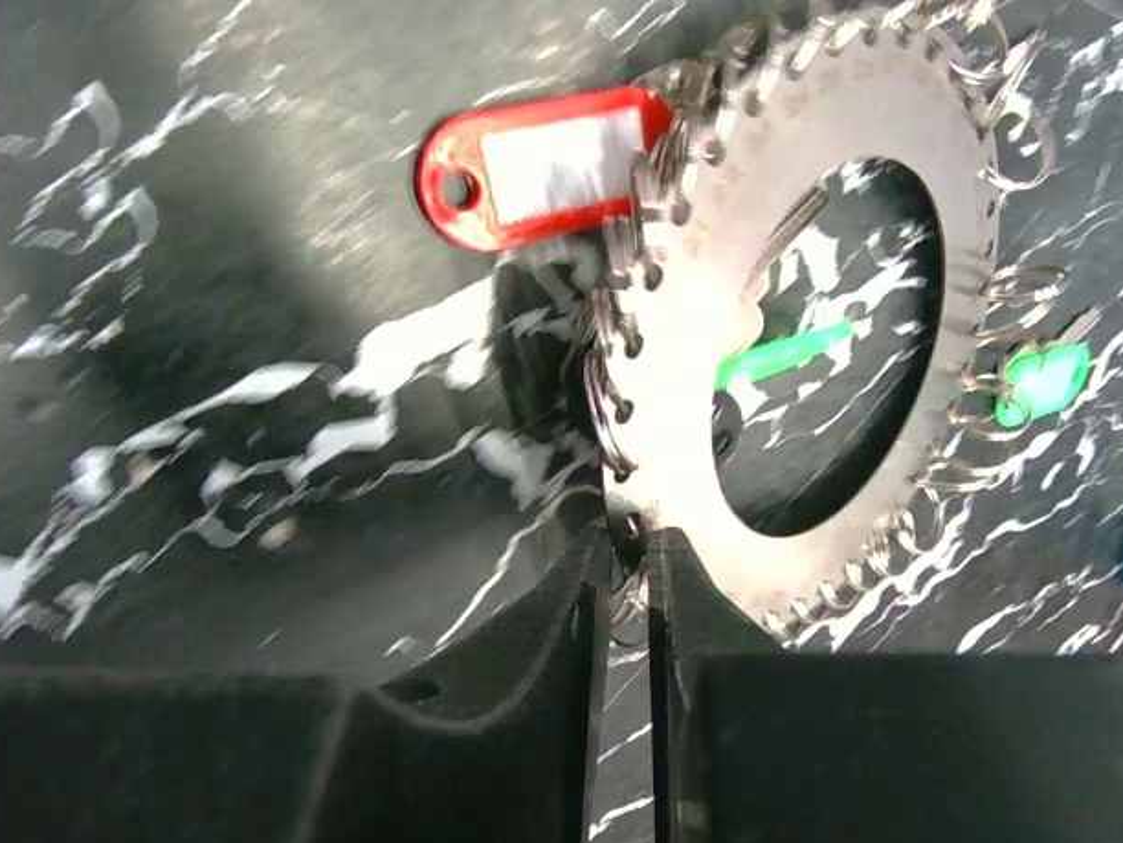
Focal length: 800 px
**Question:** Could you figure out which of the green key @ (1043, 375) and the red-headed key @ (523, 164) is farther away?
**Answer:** the green key

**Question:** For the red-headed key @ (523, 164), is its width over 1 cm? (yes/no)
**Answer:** yes

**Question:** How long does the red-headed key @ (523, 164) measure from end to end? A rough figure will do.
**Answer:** 4 cm

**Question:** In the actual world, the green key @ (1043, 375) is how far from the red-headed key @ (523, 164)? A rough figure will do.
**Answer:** 18 cm

